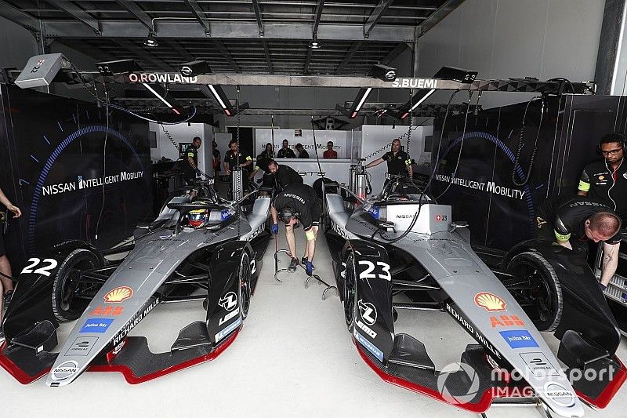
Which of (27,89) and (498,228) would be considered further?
(498,228)

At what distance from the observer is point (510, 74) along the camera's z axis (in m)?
5.88

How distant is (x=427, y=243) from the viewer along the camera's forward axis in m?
3.35

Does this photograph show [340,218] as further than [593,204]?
Yes

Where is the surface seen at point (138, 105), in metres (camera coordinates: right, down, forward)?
(-3.77, -2.22, 7.65)

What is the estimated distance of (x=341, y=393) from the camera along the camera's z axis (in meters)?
2.37

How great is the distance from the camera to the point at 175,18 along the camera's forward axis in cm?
870

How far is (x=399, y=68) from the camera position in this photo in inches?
484

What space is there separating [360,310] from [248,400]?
94 cm

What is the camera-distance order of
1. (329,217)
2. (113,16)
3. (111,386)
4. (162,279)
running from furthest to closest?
(113,16), (329,217), (162,279), (111,386)

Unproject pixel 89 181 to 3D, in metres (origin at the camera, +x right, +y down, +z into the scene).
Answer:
(-3.10, -0.38, 4.94)

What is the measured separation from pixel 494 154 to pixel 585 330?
3.23m

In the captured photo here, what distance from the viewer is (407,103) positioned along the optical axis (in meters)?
6.00

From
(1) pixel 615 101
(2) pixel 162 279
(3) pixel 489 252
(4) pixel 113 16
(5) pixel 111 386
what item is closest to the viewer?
(5) pixel 111 386

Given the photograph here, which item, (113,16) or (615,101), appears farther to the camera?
(113,16)

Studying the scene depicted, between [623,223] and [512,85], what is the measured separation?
1.78 meters

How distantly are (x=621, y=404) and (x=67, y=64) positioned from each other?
5167 mm

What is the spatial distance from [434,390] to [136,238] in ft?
10.4

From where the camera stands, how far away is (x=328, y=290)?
4039 mm

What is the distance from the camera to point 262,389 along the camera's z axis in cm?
239

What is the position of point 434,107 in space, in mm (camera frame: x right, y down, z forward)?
(2463, -2057, 7238)

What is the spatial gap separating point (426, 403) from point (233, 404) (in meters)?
1.23

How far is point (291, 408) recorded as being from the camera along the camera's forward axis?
2213 mm
